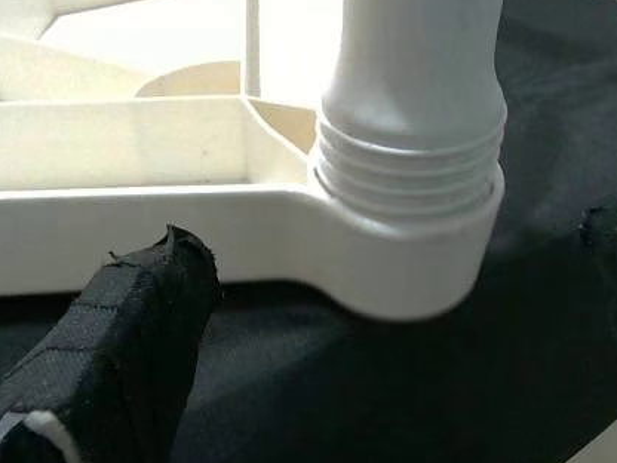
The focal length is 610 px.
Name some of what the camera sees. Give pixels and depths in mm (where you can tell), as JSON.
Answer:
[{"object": "corner socket", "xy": [398, 263], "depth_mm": 160}, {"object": "thread rings", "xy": [407, 165]}]

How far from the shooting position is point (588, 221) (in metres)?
0.102

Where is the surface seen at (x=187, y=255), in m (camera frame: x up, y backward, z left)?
(-0.004, -0.097, 0.019)

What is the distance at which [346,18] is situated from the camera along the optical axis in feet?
0.472

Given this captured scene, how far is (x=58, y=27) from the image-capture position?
12.04 inches

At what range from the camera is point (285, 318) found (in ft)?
0.577

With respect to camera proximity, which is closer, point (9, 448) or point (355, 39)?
point (9, 448)

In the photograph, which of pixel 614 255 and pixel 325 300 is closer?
pixel 614 255

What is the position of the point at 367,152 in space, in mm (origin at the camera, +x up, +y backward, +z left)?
(20, -145, -14)

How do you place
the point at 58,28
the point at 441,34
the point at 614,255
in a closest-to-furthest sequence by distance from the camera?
the point at 614,255
the point at 441,34
the point at 58,28

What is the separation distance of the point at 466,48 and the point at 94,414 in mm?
111

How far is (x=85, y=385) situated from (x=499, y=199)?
5.21 inches

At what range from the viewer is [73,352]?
0.228 feet

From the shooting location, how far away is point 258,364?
16.7 cm

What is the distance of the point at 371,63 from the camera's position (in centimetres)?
14.1

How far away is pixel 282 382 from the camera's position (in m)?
0.167

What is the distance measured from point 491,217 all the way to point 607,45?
0.823 ft

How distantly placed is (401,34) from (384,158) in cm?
3.0
